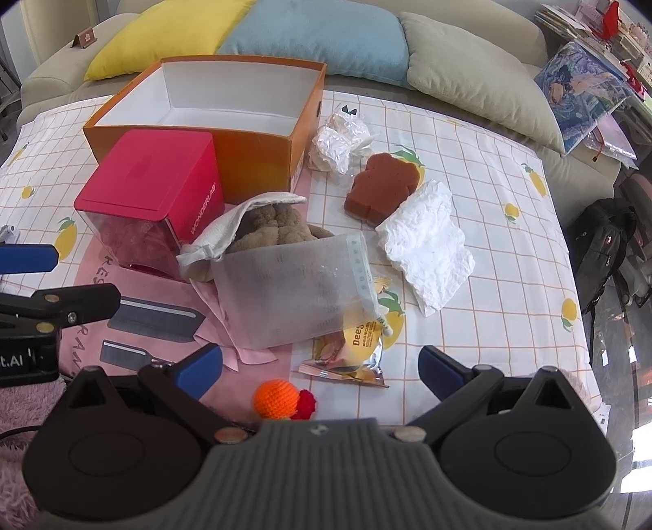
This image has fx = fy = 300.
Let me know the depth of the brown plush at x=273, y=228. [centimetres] It's 27.4 centimetres away.
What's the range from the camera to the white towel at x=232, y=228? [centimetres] I'd say 24.3 centimetres.
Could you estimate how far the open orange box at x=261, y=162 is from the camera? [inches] It's roughly 12.4 inches from the lens.
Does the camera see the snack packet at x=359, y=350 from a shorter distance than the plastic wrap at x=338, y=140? Yep
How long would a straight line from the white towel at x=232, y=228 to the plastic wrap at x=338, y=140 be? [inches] Roughly 8.8 inches in a straight line.
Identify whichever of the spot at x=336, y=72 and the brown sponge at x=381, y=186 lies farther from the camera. the spot at x=336, y=72
